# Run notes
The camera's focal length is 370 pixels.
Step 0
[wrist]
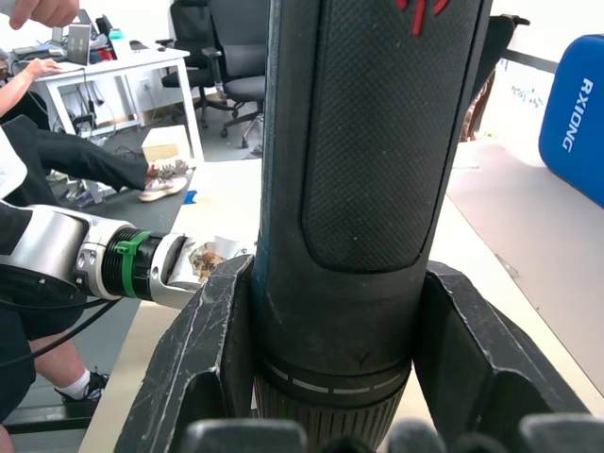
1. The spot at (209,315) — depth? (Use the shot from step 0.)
6.6 cm
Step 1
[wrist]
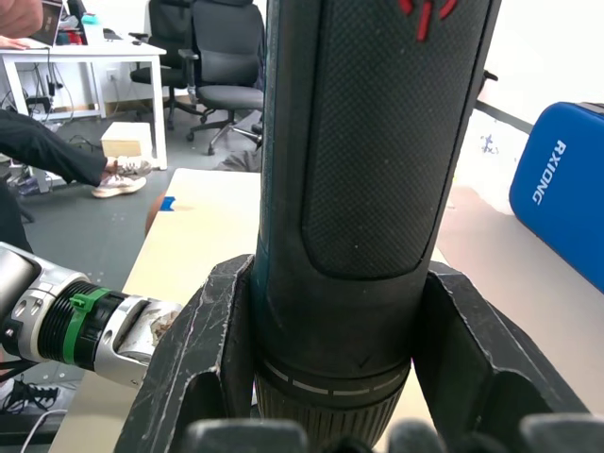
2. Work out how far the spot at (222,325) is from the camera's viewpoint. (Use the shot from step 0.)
6.3 cm
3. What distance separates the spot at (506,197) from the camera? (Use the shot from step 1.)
70.9 cm
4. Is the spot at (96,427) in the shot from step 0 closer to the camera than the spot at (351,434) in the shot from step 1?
no
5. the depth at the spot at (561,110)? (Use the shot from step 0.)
55.0 cm
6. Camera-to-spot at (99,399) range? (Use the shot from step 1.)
28.0 cm
